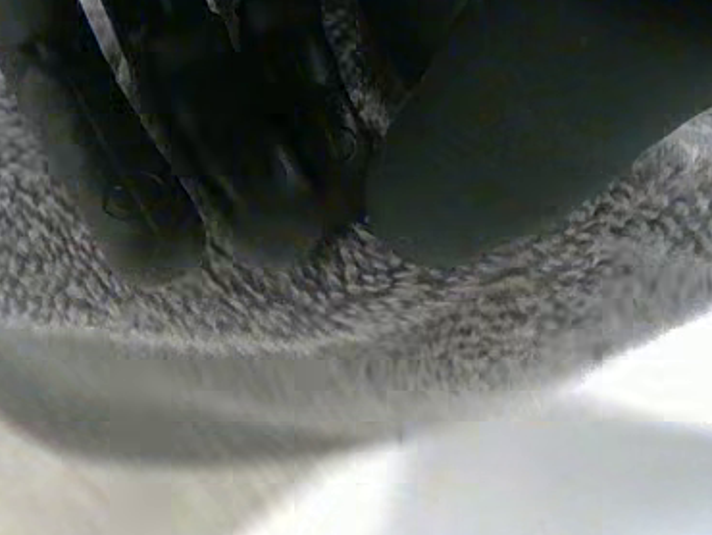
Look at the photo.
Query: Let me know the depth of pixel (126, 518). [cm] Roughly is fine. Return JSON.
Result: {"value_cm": 60}
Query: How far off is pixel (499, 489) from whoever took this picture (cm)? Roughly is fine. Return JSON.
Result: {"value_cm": 55}
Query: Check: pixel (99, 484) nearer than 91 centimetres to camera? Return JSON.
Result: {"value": true}
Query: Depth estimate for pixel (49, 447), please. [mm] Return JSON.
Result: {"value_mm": 588}
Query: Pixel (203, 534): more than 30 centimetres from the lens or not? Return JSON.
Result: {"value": true}
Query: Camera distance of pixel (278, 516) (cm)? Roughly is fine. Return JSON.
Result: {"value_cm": 65}
